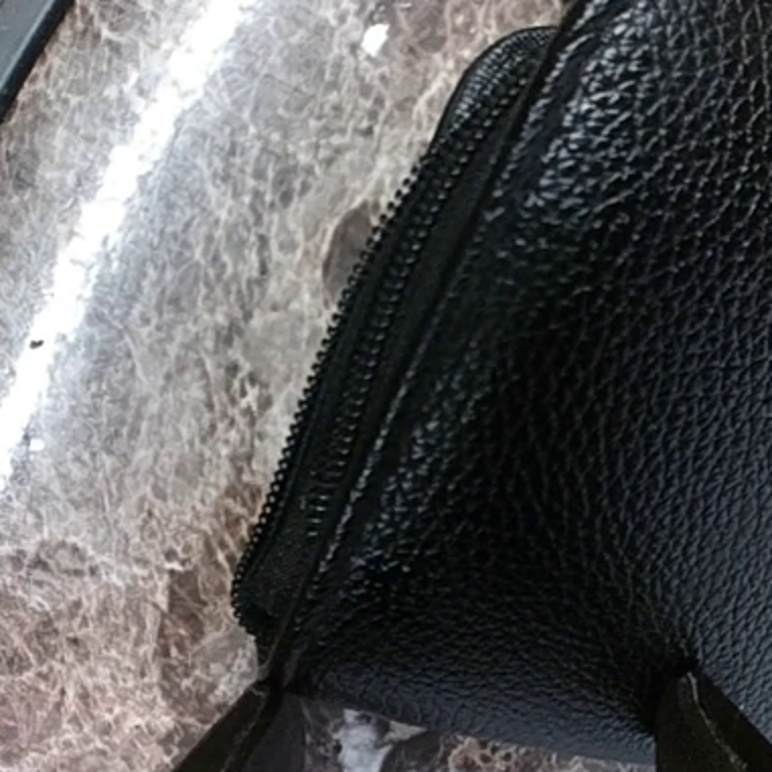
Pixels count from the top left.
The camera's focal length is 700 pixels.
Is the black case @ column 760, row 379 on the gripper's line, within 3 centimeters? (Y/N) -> N
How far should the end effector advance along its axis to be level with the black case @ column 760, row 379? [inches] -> About 0.3 inches
